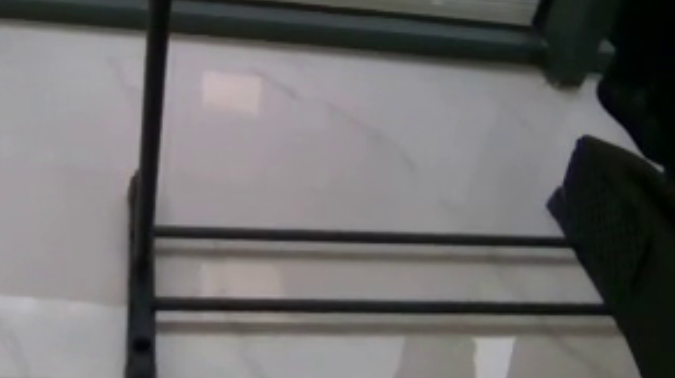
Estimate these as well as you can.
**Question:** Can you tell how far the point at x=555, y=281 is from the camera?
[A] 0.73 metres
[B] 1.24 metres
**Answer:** B

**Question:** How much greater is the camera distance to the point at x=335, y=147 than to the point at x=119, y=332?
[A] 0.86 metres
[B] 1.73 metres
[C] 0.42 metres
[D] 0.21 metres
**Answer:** C

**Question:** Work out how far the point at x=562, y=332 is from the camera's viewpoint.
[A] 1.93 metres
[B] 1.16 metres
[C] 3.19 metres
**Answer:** B

